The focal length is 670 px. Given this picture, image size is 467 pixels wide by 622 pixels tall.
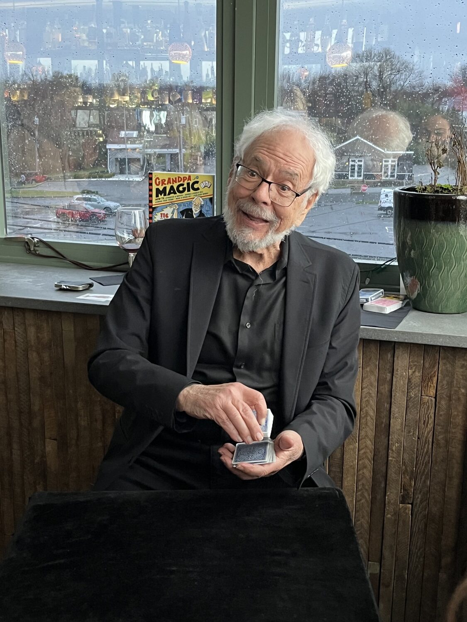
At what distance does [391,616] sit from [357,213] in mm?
1363

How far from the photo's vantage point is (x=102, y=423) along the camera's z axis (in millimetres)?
2309

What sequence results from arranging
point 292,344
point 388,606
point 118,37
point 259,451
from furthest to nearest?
point 118,37 > point 388,606 > point 292,344 > point 259,451

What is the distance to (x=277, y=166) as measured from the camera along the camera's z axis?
1.82 meters

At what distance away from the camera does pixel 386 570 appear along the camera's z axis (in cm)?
211

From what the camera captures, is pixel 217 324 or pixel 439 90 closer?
pixel 217 324

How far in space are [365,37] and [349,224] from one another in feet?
2.09

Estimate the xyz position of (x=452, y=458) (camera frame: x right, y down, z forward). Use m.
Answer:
(0.65, 0.43, 1.98)

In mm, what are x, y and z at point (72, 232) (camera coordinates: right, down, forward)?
(-670, -326, 2801)

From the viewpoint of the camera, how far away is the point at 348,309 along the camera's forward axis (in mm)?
1865

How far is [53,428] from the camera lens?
2359 mm

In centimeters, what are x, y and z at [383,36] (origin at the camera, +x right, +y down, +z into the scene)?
(51, -93, 226)

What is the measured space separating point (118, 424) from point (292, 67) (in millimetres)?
1381

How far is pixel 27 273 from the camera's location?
2641 mm

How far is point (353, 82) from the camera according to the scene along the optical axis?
2.33 metres

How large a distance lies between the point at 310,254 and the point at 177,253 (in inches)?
14.8

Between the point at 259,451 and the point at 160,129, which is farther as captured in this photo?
the point at 160,129

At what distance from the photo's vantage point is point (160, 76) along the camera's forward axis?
253 cm

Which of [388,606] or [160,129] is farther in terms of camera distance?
[160,129]

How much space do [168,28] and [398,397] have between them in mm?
1575

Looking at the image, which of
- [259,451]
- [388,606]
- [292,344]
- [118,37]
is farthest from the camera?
[118,37]

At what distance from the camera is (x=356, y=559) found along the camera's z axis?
46.0 inches

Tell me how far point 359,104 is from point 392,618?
5.62ft
